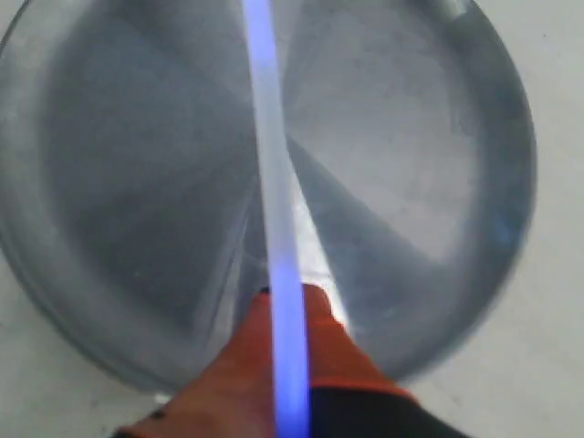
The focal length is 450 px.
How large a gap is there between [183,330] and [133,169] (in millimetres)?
77

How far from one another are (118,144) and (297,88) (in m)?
0.09

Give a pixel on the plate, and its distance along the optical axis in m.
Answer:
[410,138], 0.238 m

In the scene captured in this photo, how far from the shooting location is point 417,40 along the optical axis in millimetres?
258

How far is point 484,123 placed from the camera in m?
0.24

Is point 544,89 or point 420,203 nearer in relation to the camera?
point 420,203

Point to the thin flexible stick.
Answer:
(275, 182)

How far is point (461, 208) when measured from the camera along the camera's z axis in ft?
0.75

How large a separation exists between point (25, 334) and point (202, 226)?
82mm

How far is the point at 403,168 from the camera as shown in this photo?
0.23m

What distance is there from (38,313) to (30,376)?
0.080 feet

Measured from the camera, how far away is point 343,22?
0.26 metres

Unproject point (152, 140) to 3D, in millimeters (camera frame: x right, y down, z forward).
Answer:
(-66, -29, 215)

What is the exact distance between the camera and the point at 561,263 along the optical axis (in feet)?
0.76

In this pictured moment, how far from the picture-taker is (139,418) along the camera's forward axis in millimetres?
181

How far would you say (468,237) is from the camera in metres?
0.22

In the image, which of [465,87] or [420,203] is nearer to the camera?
[420,203]

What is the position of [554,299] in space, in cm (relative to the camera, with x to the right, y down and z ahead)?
(13.0, 4.9, 22.4)

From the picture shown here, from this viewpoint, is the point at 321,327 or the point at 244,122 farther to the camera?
the point at 244,122
